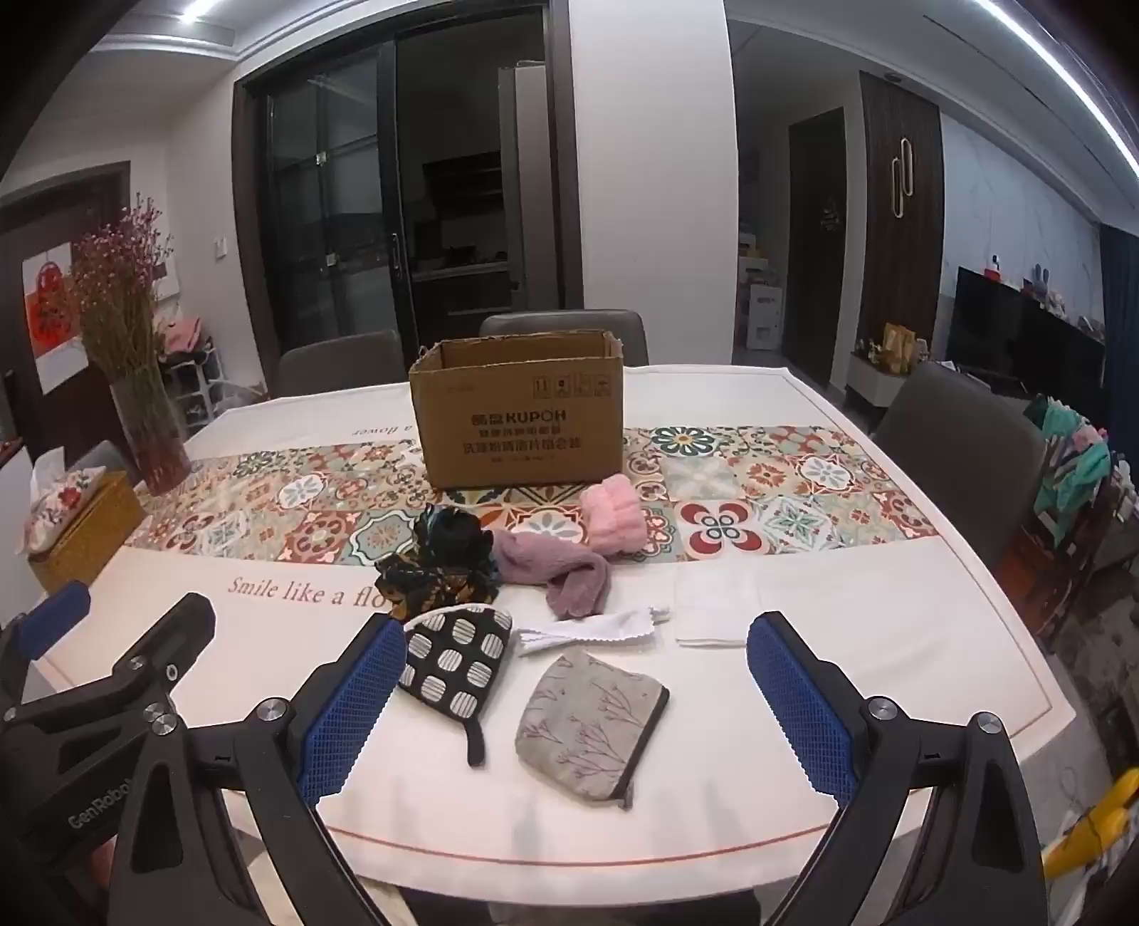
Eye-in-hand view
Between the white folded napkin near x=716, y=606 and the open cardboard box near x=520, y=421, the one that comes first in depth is the white folded napkin.
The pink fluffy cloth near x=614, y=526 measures 5.8 centimetres across.
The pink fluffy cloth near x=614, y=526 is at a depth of 39.4 centimetres.
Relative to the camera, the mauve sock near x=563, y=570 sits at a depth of 37.0 centimetres.
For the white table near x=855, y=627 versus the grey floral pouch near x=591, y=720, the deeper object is the white table.
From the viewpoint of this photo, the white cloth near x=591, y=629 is 33.3 centimetres away.
